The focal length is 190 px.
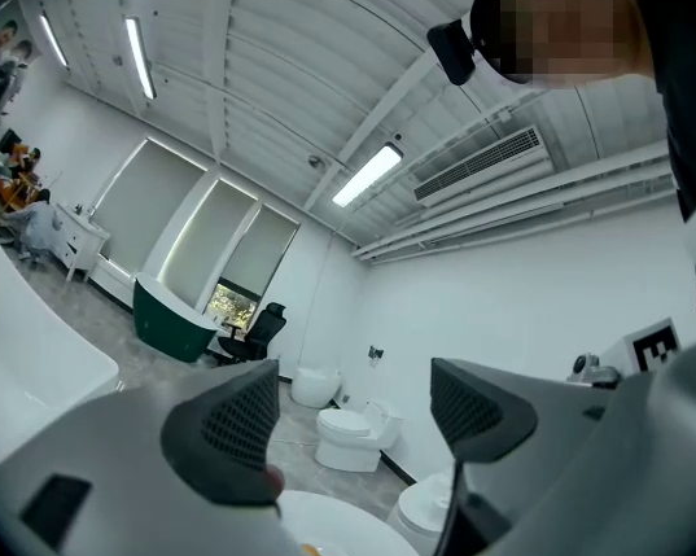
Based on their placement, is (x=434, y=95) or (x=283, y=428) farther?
(x=283, y=428)

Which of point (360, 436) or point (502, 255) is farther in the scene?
point (502, 255)

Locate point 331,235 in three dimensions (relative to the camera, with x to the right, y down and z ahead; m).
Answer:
(-0.305, -0.766, 3.433)

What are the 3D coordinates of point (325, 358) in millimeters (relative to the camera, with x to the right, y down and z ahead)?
(-370, 1338, 3128)

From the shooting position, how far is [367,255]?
3353 mm

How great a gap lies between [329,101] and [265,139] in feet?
3.721

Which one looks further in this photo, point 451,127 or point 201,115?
point 201,115

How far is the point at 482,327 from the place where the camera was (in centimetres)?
145.9

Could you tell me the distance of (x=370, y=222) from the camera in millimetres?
3023

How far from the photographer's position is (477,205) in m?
1.452

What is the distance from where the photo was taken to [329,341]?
319.4 centimetres

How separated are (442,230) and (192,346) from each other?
3120mm

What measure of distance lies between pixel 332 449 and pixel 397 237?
236.2 centimetres

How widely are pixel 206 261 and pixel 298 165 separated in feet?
6.309

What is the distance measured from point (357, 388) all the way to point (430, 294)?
1.528m

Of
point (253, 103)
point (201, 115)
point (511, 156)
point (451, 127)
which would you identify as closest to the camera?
point (511, 156)

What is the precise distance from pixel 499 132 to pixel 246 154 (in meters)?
3.096

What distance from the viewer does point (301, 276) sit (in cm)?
313.0

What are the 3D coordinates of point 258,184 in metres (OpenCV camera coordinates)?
(-1.518, -1.555, 2.937)

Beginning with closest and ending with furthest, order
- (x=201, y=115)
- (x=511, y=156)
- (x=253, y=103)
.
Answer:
(x=511, y=156)
(x=253, y=103)
(x=201, y=115)

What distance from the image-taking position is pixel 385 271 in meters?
3.198

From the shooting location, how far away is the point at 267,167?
2.572 meters

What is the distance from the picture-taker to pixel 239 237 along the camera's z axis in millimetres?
2789
